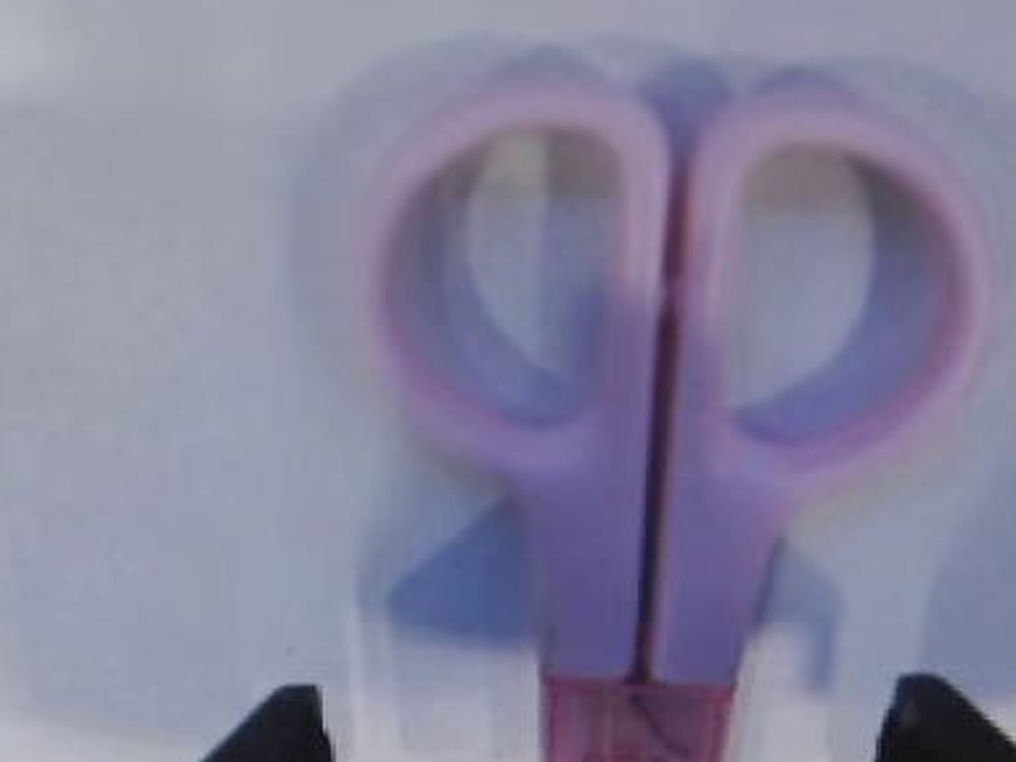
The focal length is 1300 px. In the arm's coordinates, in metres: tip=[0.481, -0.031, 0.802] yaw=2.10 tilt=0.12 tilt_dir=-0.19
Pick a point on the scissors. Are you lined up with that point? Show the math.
Scissors: at (670, 522)
Spot straight below the gripper: (597, 709)
Offset right in the image ≈ 0.005 m
Offset up in the image ≈ 0.019 m
Image right, in the arm's axes = (cos(yaw), sin(yaw)) = (cos(2.10), sin(2.10)) = (-0.505, 0.863)
Image up, in the arm's axes = (-sin(yaw), cos(yaw)) = (-0.863, -0.505)
Move = offset right · image right + offset up · image up = 0.005 · (-0.505, 0.863) + 0.019 · (-0.863, -0.505) = (-0.019, -0.005) m
New position = tip + move = (0.481, -0.031) + (-0.019, -0.005) = (0.462, -0.036) m
Length of the move = √((-0.019)² + (-0.005)²) = 0.01965 m
Lined up (within 0.02 m)? 0.01965 < 0.02, so yes
